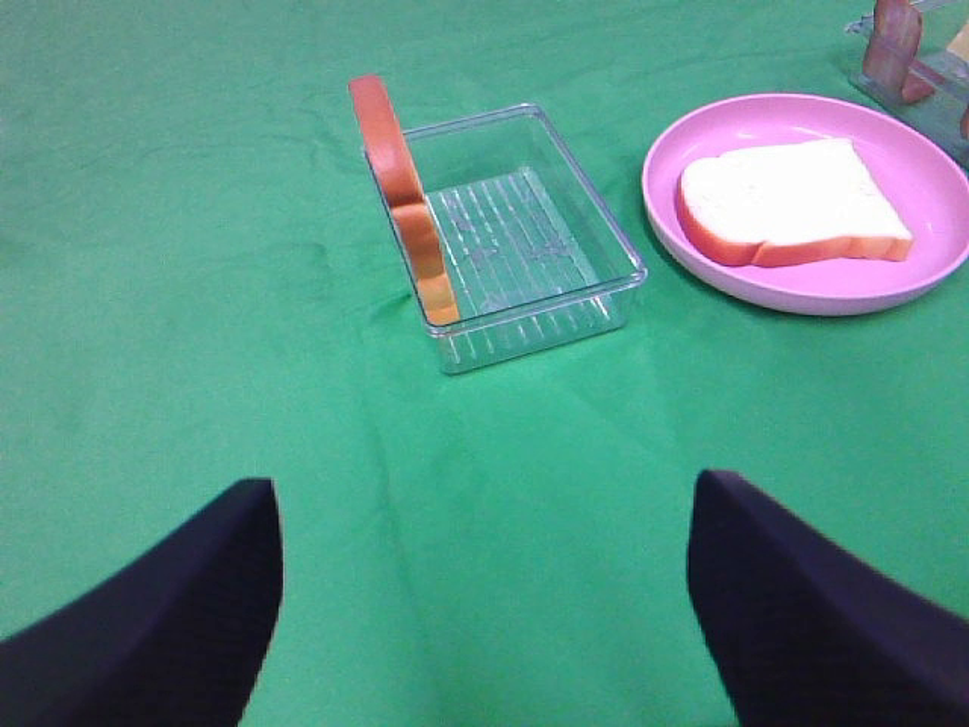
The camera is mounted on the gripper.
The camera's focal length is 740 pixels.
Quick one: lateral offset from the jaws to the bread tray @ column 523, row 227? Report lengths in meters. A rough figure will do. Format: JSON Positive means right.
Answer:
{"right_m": 0.04}
